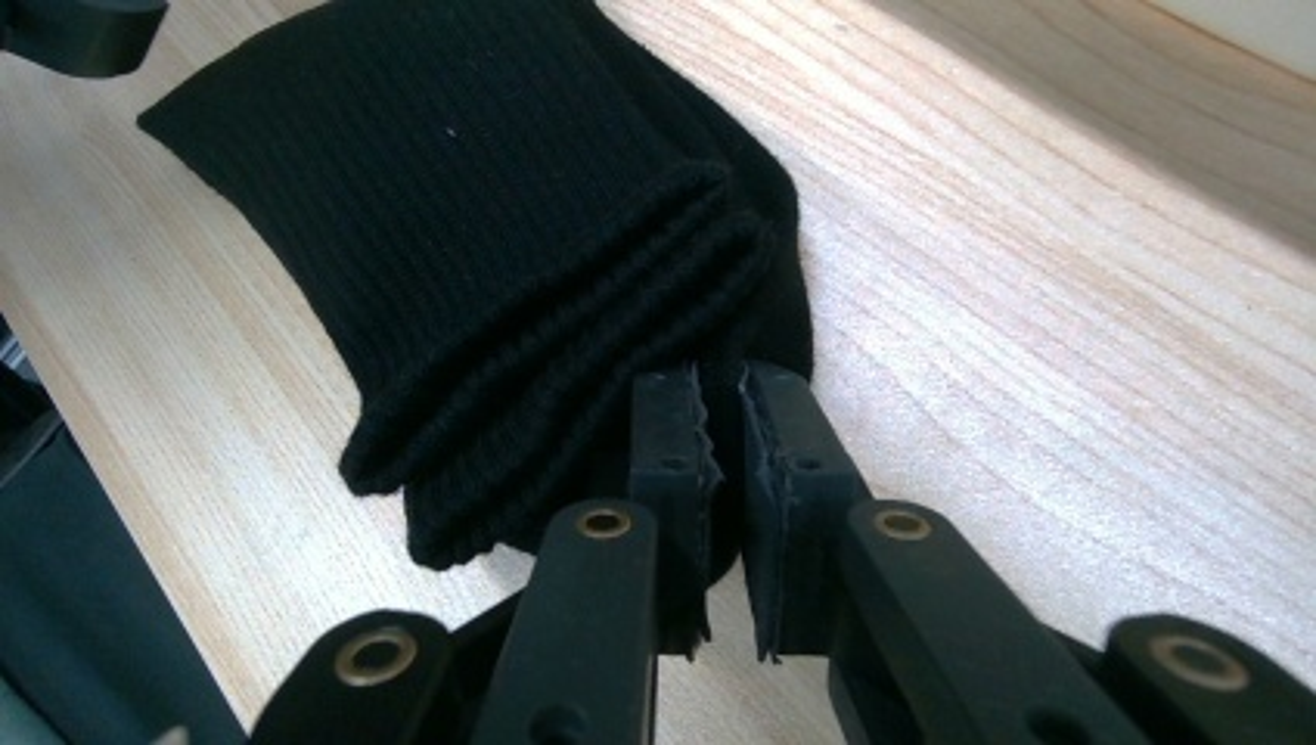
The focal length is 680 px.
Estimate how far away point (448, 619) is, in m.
0.130
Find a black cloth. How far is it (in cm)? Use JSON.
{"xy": [522, 215], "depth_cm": 11.7}
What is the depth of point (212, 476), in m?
0.155
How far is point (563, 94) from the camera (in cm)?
12.5
